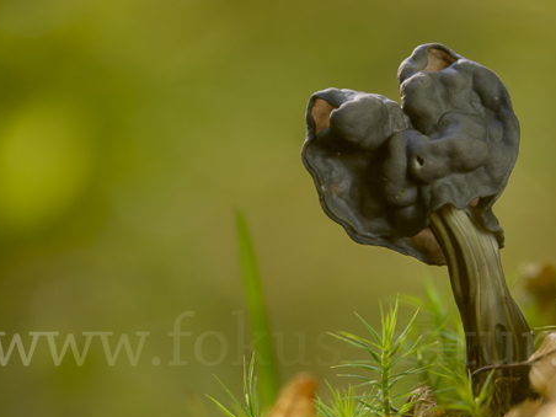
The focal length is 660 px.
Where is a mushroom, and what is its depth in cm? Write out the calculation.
Position in the image: (429, 185)
Edge pixels: (400, 67), (525, 394)
Size in the image = sqrt((525 - 400)^2 + (394 - 67)^2) = 350 px
Real size: about 6.4 cm
Depth = focal length * real size / size in the image = 660 * 6.4 / 350 = 12.1 cm
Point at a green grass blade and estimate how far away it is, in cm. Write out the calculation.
Position in the image: (258, 316)
Edge pixels: (241, 213), (271, 405)
Size in the image = sqrt((271 - 241)^2 + (405 - 213)^2) = 194 px
Real size: about 4.4 cm
Depth = focal length * real size / size in the image = 660 * 4.4 / 194 = 15.0 cm
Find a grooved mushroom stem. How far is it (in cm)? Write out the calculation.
Position in the image: (484, 298)
Edge pixels: (449, 204), (520, 399)
Size in the image = sqrt((520 - 449)^2 + (399 - 204)^2) = 208 px
Real size: about 3.8 cm
Depth = focal length * real size / size in the image = 660 * 3.8 / 208 = 12.1 cm
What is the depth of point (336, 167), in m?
0.122
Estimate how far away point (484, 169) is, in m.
0.121
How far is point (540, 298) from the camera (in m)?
0.161
